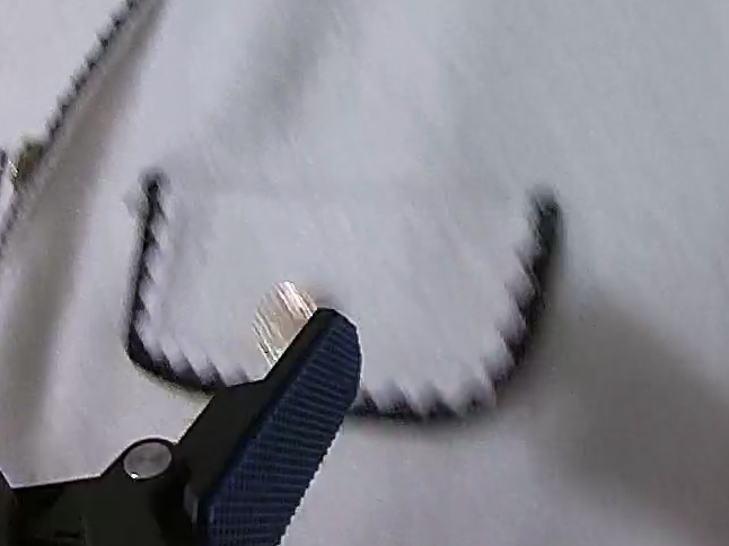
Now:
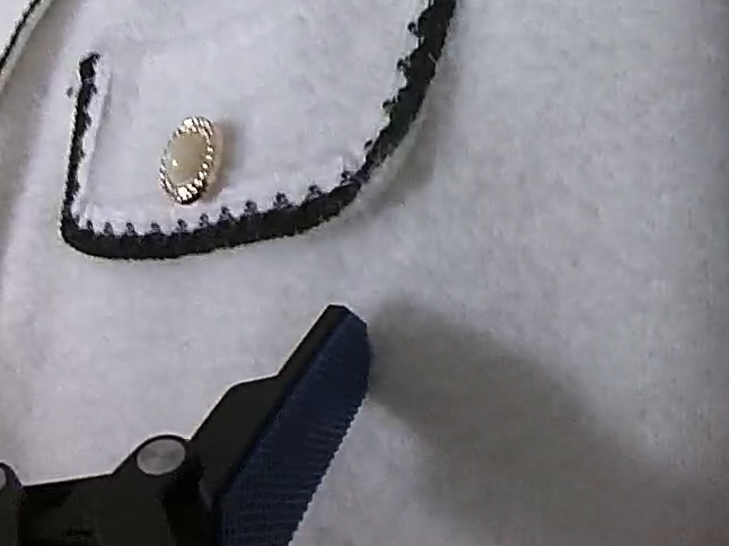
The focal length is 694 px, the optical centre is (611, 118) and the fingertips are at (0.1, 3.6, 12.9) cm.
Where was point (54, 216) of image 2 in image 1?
[116, 331]
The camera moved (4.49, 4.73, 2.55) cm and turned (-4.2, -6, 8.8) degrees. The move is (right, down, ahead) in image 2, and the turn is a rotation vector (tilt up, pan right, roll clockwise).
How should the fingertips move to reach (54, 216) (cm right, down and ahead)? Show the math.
Match in image 1: (116, 331)
Lens distortion: too large to triangulate
Estimated depth ≈ 16.4 cm
Right of the camera ≈ -17.5 cm
Down from the camera ≈ 3.1 cm
Offset = (right, down, depth) − fingertips = (-17.5, 3.1, 16.4) − (0.1, 3.6, 12.9) = (-17.6, -0.5, 3.5) cm
Is that point where the fingertips would close? no
